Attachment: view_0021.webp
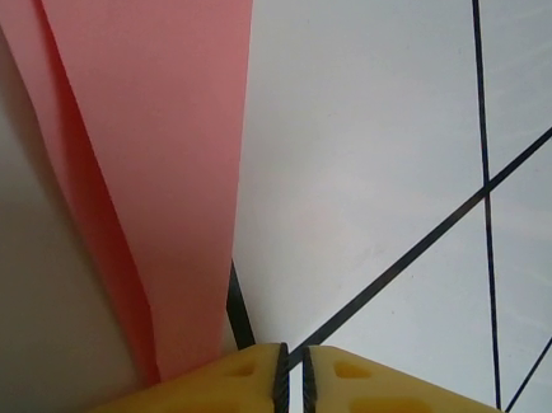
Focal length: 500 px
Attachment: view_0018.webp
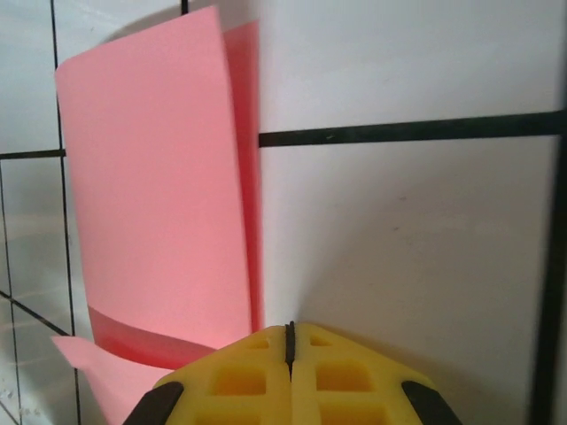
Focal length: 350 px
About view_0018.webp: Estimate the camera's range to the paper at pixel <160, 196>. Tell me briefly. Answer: The paper at pixel <160, 196> sits about 0.119 m away.
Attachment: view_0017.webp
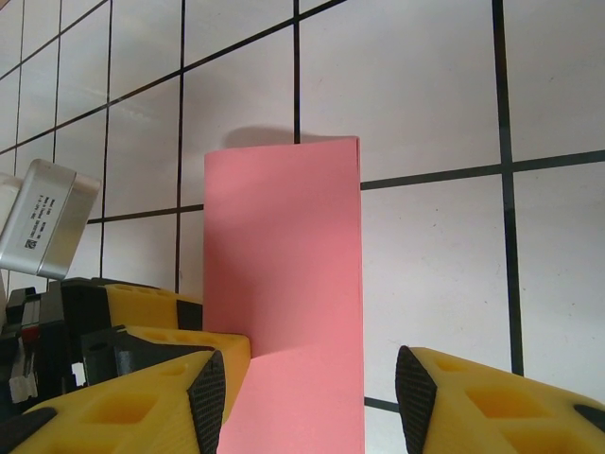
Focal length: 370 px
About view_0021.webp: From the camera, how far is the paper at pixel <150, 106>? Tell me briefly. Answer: It's 0.073 m away.
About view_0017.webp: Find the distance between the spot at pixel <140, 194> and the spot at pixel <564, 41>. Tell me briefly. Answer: Best guess: 0.268 m.
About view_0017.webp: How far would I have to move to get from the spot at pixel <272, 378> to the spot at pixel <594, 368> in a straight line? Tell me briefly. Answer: approx 0.139 m
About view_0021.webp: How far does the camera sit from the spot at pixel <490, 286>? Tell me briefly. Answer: It's roughly 0.171 m from the lens.
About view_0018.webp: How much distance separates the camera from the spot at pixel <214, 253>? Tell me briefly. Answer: Close to 0.109 m.
